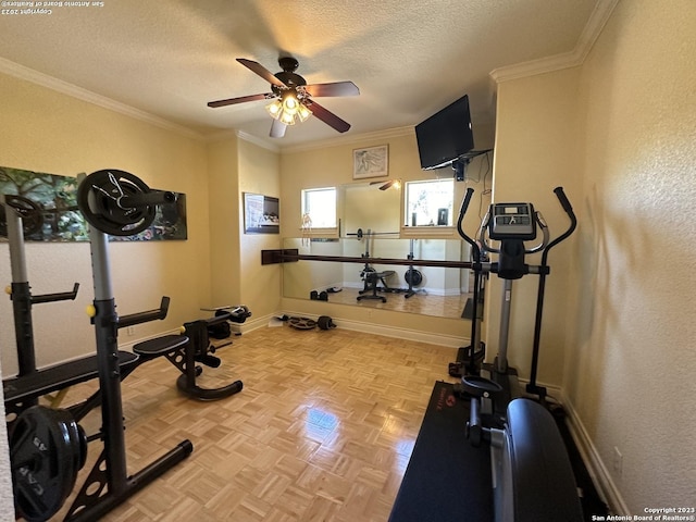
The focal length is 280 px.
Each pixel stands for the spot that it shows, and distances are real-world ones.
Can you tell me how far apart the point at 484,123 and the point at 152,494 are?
4.26m

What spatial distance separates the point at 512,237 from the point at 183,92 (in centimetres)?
321

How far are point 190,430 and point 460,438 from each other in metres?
1.82

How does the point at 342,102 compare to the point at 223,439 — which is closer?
the point at 223,439

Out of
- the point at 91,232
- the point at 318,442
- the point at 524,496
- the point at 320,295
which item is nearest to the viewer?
the point at 524,496

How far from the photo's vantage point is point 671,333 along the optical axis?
104cm

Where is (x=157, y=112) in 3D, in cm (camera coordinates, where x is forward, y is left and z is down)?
(321, 218, -170)

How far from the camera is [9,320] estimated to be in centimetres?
235

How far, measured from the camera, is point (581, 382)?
1.90 m

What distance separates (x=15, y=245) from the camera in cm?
179

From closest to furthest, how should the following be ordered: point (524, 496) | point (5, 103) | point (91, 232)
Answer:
point (524, 496) < point (91, 232) < point (5, 103)

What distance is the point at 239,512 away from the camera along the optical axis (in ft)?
4.49

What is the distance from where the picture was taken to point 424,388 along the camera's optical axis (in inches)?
97.0

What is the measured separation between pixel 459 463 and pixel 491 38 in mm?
2797

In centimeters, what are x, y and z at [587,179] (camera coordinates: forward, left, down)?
(200, -171, -58)

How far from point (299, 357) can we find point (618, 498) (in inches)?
99.9

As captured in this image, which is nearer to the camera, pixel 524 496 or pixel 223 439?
pixel 524 496

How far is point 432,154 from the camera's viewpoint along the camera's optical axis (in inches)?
118

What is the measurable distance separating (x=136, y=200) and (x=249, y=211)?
105 inches

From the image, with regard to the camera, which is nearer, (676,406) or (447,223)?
(676,406)

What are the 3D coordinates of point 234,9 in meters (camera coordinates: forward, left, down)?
(1.74, 0.70, -1.56)

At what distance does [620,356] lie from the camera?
54.9 inches

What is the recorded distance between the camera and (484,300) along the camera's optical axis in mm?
3051
